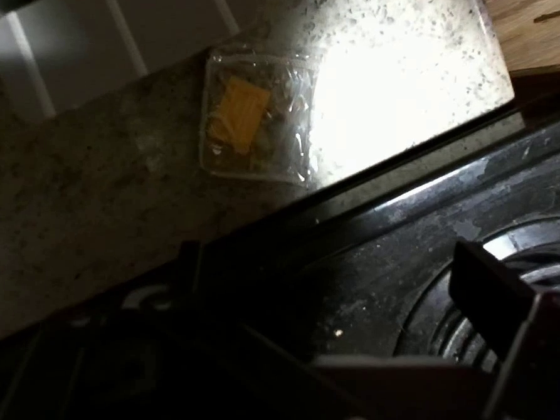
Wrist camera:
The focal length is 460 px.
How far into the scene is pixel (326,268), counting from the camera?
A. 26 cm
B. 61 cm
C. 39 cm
A

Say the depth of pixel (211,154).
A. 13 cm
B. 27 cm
B

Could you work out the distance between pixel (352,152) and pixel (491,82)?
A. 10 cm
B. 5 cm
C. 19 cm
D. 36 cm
A

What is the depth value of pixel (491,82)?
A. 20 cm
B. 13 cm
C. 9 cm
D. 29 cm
D

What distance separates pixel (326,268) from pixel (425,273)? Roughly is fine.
6 cm

